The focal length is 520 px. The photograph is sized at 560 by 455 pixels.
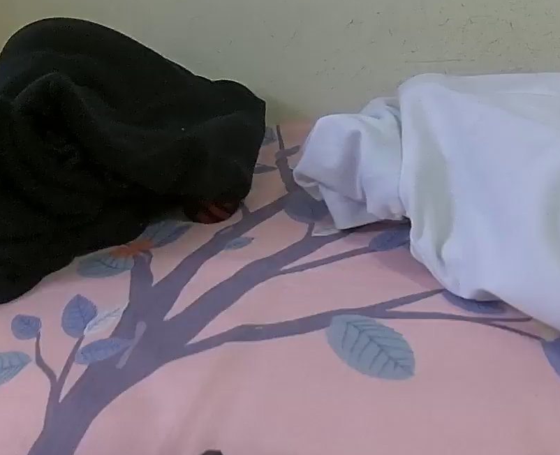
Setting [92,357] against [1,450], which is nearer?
[1,450]

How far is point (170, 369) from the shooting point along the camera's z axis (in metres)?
0.21

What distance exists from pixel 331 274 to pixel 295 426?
3.89 inches

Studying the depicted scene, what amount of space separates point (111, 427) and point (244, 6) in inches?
11.36

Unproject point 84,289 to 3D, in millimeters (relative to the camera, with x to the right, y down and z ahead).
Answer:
(-110, 29, 276)

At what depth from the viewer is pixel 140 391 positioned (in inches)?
8.03

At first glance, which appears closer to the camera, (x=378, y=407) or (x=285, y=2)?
(x=378, y=407)

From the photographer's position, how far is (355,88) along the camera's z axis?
1.192 feet

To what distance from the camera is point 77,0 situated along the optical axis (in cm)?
37.5

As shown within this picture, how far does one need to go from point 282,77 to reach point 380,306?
0.21 meters

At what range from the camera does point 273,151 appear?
403mm

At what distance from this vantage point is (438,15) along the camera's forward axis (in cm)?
32.2

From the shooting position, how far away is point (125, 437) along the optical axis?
0.18 meters

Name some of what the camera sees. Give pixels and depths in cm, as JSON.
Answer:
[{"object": "pink bedsheet", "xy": [318, 403], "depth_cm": 18.7}, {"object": "black garment", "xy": [66, 172], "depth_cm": 28.6}]

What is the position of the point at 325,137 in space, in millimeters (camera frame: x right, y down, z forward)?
(24, -50, 287)

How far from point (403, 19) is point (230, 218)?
176 mm

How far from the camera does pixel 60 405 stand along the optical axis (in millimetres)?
201

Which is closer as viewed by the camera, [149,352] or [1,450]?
[1,450]
